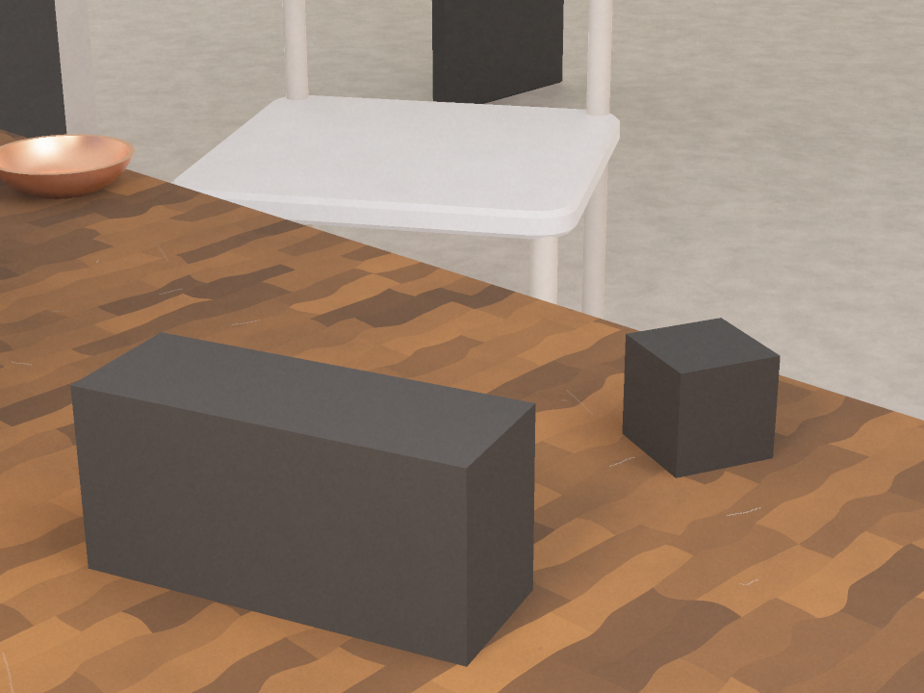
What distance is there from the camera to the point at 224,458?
0.515 meters

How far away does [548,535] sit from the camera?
575 millimetres

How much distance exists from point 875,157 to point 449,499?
3226 mm

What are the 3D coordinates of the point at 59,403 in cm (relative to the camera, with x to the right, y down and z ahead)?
(-15.6, 2.2, 67.4)

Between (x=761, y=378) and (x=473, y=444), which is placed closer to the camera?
(x=473, y=444)

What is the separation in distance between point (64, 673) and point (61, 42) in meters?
3.185

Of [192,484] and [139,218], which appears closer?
[192,484]

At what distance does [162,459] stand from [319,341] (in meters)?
0.212

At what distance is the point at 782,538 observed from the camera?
57.3cm

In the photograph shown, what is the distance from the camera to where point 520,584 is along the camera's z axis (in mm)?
531

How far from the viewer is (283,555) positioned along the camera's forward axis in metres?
0.518

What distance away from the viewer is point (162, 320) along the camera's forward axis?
0.755 metres

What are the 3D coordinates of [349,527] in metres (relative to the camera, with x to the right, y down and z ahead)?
(-0.032, 0.052, 0.503)

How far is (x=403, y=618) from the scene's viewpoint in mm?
506

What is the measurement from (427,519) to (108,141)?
523 millimetres

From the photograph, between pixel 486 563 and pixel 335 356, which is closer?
pixel 486 563

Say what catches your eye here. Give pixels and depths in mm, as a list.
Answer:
- block (700,397): 605 mm

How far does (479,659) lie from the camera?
0.506 meters
